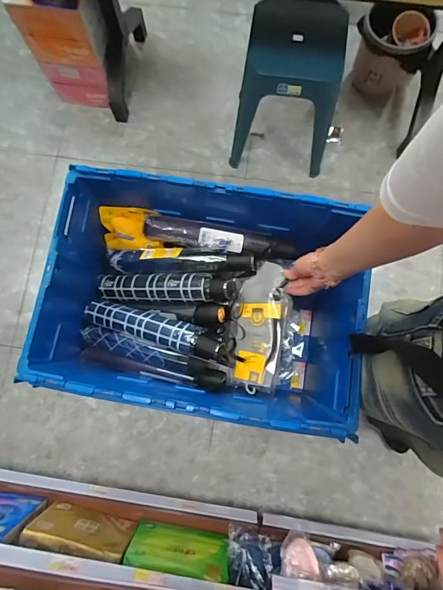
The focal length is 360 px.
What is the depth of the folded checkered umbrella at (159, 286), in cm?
77.3
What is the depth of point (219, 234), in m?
0.760
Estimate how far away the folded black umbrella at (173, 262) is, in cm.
77.6
